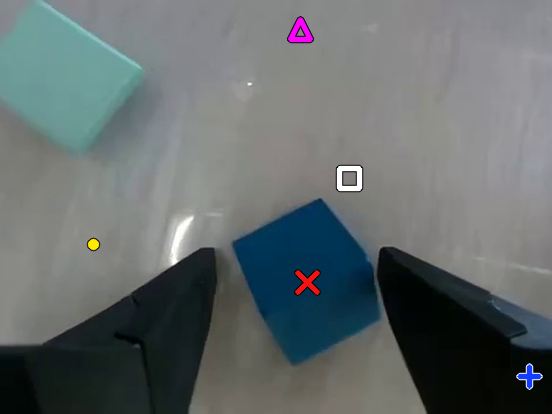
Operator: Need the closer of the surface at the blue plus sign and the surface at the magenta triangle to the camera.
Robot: surface at the blue plus sign
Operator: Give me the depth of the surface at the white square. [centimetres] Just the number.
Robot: 11.5
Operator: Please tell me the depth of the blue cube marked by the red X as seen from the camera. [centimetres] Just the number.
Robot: 10.0
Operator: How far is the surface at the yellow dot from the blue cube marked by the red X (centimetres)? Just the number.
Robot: 6.4
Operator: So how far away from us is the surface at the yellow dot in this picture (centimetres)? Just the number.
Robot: 11.1
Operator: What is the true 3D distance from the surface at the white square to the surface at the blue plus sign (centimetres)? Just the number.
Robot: 7.0
